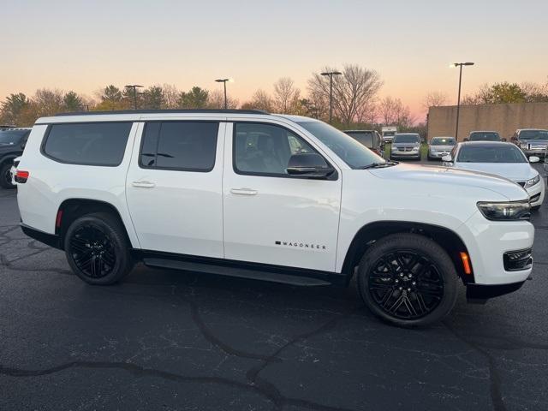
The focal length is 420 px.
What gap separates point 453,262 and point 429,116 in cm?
5332

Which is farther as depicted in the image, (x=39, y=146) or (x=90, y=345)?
(x=39, y=146)

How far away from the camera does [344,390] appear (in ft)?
9.45

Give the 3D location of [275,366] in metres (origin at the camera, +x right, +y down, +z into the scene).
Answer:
(0.01, 1.22, 3.18)

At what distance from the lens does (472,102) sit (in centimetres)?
7069

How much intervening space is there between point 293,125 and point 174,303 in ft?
7.25

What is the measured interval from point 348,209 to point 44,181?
11.6 ft

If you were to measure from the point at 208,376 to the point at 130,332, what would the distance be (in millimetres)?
1087

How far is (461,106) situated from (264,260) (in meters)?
53.5

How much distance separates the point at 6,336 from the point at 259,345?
226 centimetres

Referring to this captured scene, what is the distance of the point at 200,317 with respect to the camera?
13.4ft

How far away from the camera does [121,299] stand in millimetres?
4562

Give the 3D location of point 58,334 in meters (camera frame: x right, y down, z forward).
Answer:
(-1.91, 1.14, 3.76)

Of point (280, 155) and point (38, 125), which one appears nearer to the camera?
point (280, 155)

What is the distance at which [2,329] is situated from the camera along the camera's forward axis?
152 inches

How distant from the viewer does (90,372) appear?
3.12 m

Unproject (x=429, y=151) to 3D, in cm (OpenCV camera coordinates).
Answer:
(920, -317, 2502)

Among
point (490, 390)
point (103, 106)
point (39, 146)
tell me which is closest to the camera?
point (490, 390)

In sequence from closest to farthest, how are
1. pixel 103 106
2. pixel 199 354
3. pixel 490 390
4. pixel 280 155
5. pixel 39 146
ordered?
1. pixel 490 390
2. pixel 199 354
3. pixel 280 155
4. pixel 39 146
5. pixel 103 106

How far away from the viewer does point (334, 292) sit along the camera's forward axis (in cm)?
468

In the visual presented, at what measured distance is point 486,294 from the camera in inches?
140

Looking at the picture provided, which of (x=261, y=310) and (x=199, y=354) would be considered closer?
(x=199, y=354)

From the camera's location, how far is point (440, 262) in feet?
11.6
